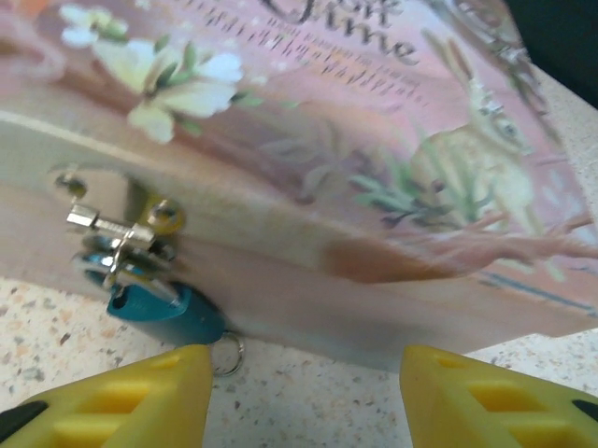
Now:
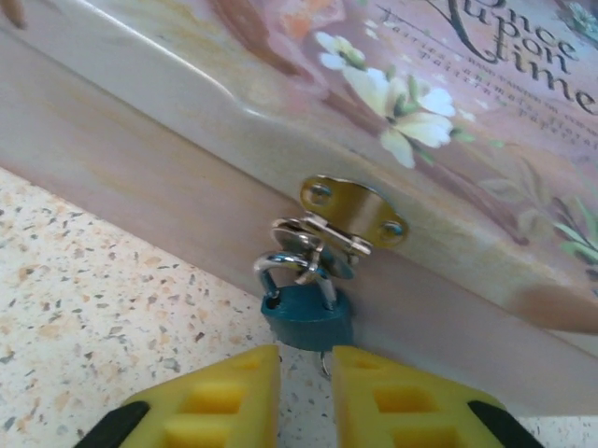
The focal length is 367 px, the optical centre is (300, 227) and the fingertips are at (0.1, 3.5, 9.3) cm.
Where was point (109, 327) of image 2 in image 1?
out of view
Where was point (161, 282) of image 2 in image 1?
[11, 292]
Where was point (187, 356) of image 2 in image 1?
[52, 361]
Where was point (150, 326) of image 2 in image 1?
[2, 340]
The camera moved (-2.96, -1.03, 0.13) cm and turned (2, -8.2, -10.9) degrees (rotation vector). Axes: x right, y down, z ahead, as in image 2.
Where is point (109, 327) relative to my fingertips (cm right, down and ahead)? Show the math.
Match in image 1: out of view, so can't triangulate
Depth by eye ≈ 11.4 cm
Right of the camera = (x - centre x) · depth / focal length = (109 - 300) · 11.4 / 367 = -5.9 cm
Down from the camera = (y - centre y) · depth / focal length = (327 - 227) · 11.4 / 367 = 3.1 cm
Offset = (right, down, depth) - fingertips = (-5.9, 3.1, 11.4) - (0.1, 3.5, 9.3) = (-6.0, -0.4, 2.1) cm
Is that point where the fingertips would close? no
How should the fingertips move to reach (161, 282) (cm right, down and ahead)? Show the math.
Match in image 1: (11, 292)
Lens distortion: small
Without the rotation = (11, 292) rotated by (-2, 8.2, 10.9) degrees = (80, 252)
Disparity in x = 80 - 161 = -81 px
Pixels from centre = 80 - 300 = -220 px
Depth = (focal length · move right - pixels from centre · move ahead) / disparity = (367 · (-2.96) - (-220) · 0.13) / (-81) = (-1086.32 - (-28.6)) / (-81) = -1057.72 / (-81) = 13.1 cm
Right of the camera = (x - centre x) · depth / focal length = (161 - 300) · 13.1 / 367 = -5.0 cm
Down from the camera = (y - centre y) · depth / focal length = (282 - 227) · 13.1 / 367 = 2.0 cm
Offset = (right, down, depth) - fingertips = (-5.0, 2.0, 13.1) - (0.1, 3.5, 9.3) = (-5.1, -1.5, 3.8) cm
Is that point where the fingertips would close? no
